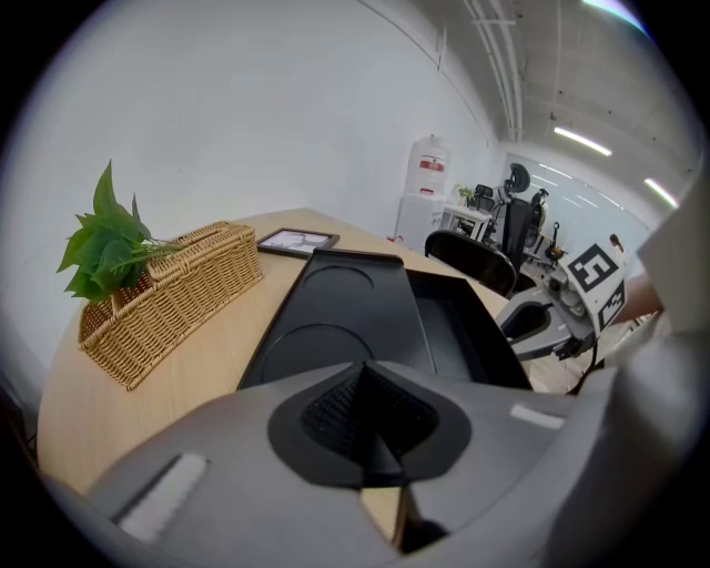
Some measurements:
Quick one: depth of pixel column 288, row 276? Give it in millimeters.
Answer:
Roughly 313 millimeters.
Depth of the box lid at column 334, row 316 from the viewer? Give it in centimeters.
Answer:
I'd estimate 15.5 centimeters.
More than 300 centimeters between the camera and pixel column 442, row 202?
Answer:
No.
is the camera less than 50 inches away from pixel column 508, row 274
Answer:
Yes.
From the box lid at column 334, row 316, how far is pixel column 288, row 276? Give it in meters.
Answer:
Estimated: 0.199 meters.
